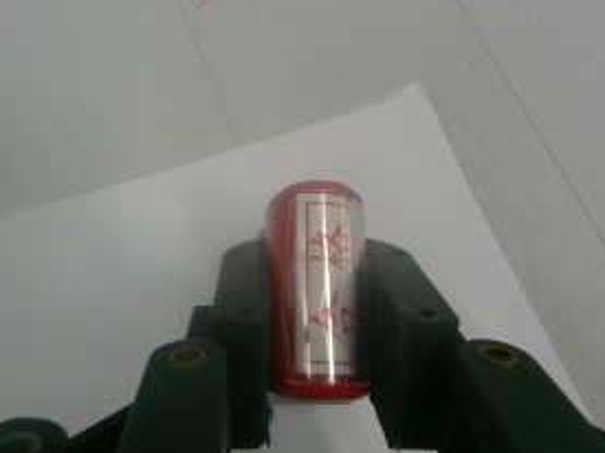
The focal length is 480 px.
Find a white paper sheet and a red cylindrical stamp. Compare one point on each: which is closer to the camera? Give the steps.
White paper sheet: pixel (84, 273), depth ≈ 13.1 cm
Red cylindrical stamp: pixel (313, 210), depth ≈ 9.3 cm
Depths: 9.3 < 13.1
Closer: red cylindrical stamp
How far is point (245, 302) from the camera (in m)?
0.081
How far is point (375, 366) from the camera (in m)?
0.085
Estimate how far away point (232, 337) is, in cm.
7.5
